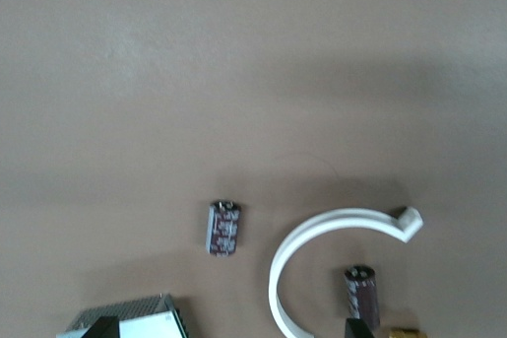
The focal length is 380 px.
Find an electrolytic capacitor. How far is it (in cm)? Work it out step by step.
Position in the image: (358, 276)
Endpoints: (349, 299), (376, 296)
Span in pixels = √((376 − 349)² + (299 − 296)²) = 27 px
Physical span ≈ 2.6 cm
Distance from the camera = focal length × physical span ÷ span in pixels = 380 × 2.6 ÷ 27 = 36.6 cm
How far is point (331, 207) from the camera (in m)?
0.370
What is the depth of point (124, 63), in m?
0.337
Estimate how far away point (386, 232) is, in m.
0.348
